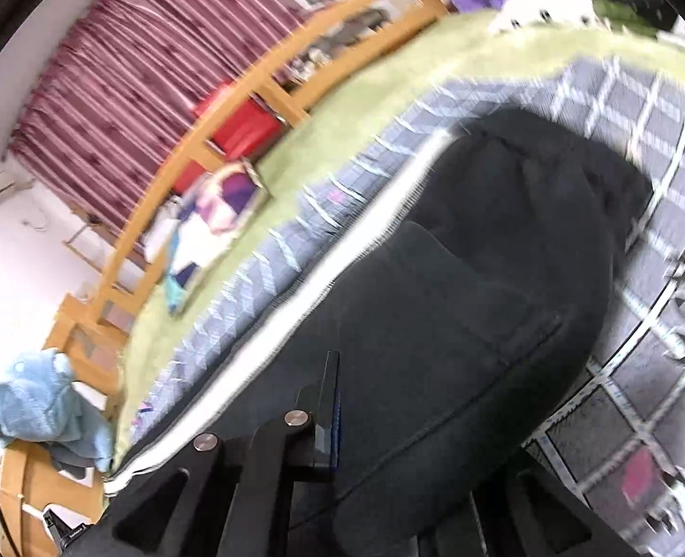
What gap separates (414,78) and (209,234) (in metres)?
0.545

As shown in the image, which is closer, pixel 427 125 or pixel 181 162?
pixel 427 125

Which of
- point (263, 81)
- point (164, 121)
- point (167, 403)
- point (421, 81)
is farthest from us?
point (164, 121)

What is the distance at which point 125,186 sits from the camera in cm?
175.2

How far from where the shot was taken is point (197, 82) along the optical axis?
1553 millimetres

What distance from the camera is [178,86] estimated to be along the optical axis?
1.516 metres

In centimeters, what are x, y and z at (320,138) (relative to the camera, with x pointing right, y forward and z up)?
(-5.0, 59.3, 30.6)

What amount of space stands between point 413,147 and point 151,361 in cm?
75.8

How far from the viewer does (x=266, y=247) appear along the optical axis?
0.415m

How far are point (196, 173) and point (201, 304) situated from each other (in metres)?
1.609

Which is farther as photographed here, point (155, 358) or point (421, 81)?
point (155, 358)

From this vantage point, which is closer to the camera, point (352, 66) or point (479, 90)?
point (479, 90)

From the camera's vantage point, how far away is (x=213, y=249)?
1.897 ft

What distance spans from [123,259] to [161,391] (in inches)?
25.72

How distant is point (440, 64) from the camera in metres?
0.466

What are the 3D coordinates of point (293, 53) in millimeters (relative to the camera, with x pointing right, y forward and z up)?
(-147, 660, 652)

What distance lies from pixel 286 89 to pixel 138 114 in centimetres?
119.3

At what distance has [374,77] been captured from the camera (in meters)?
0.650

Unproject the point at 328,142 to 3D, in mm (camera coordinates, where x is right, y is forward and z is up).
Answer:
(-30, 550, 276)

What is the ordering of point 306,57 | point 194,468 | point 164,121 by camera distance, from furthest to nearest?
1. point 164,121
2. point 306,57
3. point 194,468

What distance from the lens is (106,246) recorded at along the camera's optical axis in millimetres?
1982

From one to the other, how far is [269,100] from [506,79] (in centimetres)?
67.3

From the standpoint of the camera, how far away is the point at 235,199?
0.566m
